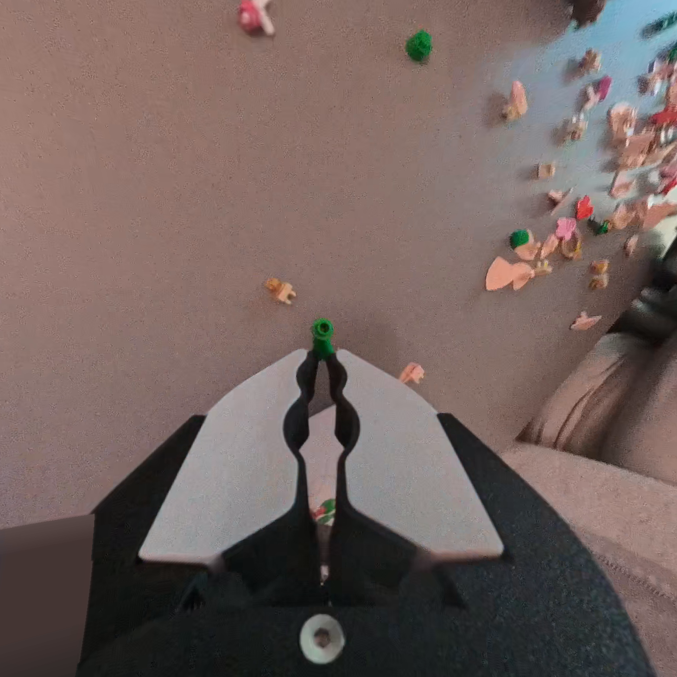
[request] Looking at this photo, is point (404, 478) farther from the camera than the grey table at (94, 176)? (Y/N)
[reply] N
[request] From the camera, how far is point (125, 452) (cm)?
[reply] Around 15.0 cm
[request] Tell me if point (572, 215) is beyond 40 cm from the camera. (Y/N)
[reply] N
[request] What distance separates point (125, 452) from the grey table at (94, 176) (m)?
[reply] Around 0.106 m
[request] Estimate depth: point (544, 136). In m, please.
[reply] Around 0.252 m
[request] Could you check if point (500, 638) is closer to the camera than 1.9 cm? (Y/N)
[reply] N
